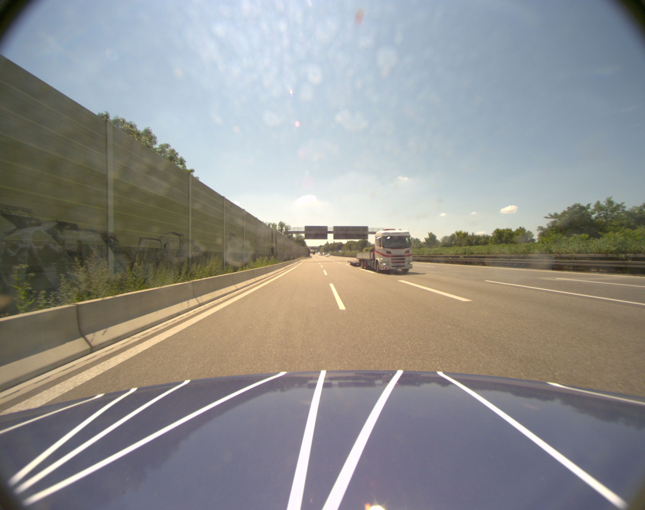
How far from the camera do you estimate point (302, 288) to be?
11736 millimetres

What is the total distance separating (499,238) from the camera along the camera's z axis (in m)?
47.1

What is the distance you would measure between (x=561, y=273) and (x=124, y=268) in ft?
74.1

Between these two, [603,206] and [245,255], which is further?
[603,206]

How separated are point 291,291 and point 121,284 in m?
6.17

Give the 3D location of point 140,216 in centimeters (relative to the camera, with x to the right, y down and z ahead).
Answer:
(-621, -137, 768)

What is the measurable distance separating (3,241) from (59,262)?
1.03 meters

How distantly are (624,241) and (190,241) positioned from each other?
24554 millimetres

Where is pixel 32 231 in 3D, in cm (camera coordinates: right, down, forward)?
(-615, -54, 478)

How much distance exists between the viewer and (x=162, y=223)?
8.80 metres

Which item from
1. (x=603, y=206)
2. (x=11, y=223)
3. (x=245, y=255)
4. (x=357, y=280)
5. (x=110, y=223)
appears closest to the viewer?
(x=11, y=223)

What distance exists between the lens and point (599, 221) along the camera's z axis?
31.4 metres

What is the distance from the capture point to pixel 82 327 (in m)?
3.92

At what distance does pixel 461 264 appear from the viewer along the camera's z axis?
2611 cm

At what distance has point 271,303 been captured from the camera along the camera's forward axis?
27.1 ft

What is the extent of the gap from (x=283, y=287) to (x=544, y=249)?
19.2 metres

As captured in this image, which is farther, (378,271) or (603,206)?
(603,206)

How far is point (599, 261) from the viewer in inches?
558

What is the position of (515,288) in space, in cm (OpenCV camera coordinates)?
(804, 131, 947)

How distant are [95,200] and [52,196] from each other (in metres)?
1.01

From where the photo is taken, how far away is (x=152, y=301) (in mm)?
5595

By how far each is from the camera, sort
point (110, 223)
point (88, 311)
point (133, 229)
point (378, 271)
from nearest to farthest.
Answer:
point (88, 311)
point (110, 223)
point (133, 229)
point (378, 271)
